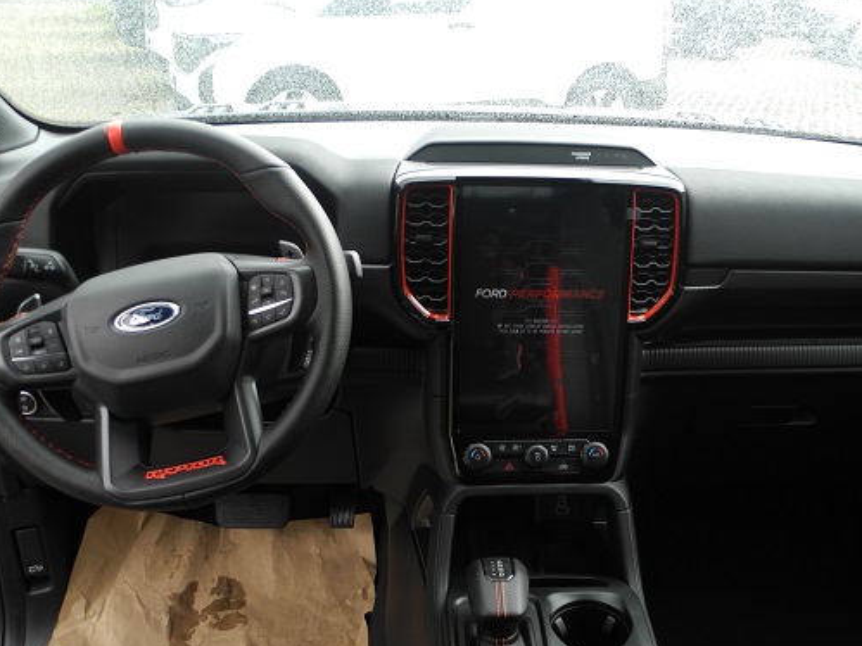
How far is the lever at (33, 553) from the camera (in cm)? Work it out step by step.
Edges: (26, 527), (38, 580)
True size ≈ 7.0 cm
Size in the image = √((38 - 26)² + (580 - 527)²) = 54 px
Focal length ≈ 900 px
Distance from the camera = focal length × true size / size in the image = 900 × 7.0 / 54 = 116.7 cm
